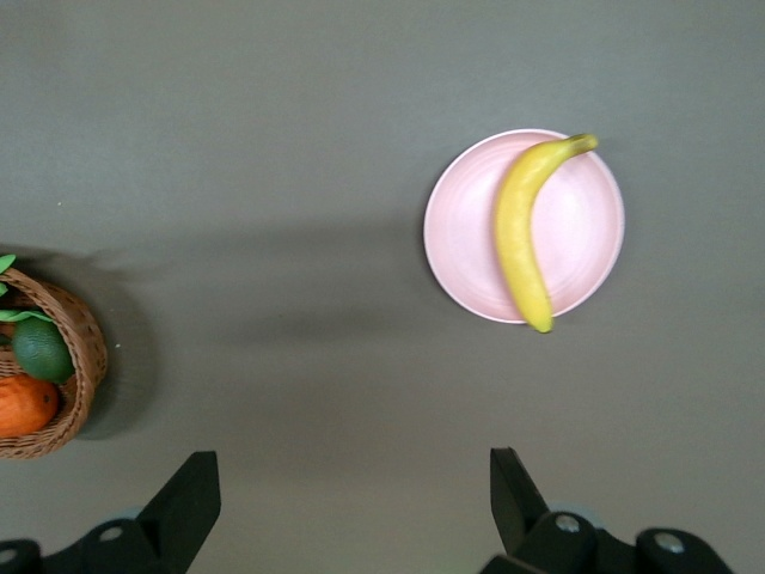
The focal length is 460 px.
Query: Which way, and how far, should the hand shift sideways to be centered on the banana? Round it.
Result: Right: 16 centimetres
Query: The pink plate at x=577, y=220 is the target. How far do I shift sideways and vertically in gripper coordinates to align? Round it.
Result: Right: 21 centimetres, up: 9 centimetres
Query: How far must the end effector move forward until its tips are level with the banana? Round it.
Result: 29 centimetres
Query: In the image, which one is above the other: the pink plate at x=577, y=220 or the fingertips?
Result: The pink plate at x=577, y=220
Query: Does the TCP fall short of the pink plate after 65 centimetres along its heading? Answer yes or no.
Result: No
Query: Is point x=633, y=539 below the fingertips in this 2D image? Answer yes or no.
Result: Yes
